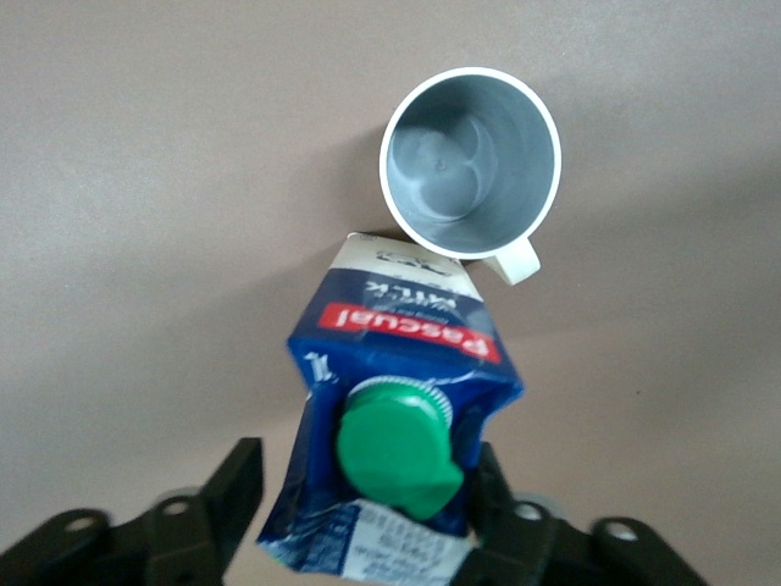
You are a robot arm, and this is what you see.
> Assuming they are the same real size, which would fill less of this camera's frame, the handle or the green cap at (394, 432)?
the handle
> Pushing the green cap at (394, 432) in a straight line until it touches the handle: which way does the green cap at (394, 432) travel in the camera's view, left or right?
right
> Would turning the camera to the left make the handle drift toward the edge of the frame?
yes
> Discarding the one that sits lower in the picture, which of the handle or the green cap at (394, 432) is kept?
the handle
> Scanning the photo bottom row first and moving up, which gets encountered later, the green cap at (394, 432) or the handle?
the handle
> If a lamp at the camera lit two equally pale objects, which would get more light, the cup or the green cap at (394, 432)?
the green cap
